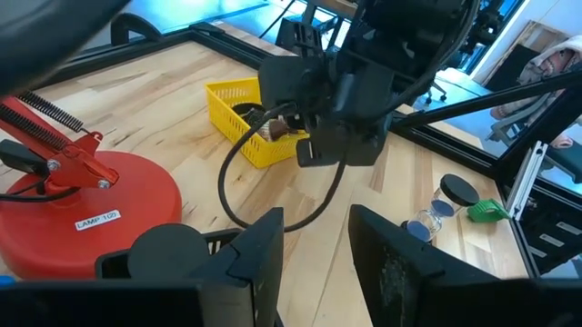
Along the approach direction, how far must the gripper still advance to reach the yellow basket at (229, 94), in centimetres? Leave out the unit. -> 37.8
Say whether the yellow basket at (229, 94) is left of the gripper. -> Yes.
